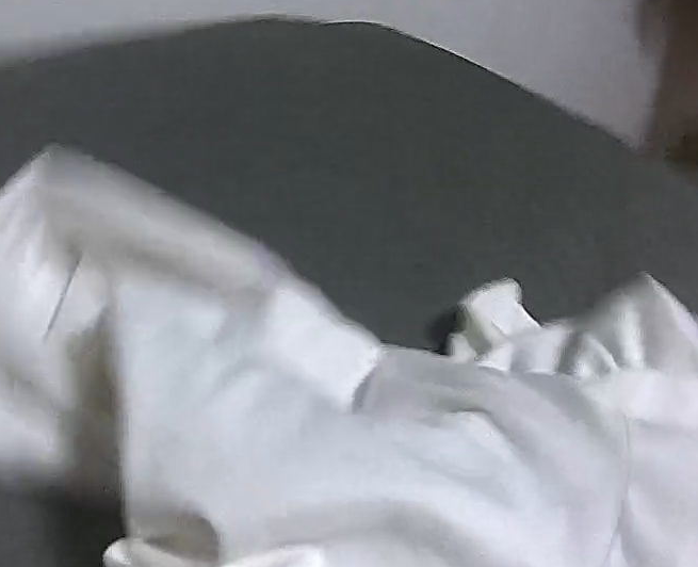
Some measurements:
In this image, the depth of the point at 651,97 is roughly 176.1 cm.
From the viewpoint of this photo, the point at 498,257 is 37.8 cm away.
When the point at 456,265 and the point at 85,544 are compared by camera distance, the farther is the point at 456,265.
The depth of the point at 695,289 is 41.1 cm.
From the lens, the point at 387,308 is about 31.9 cm away.
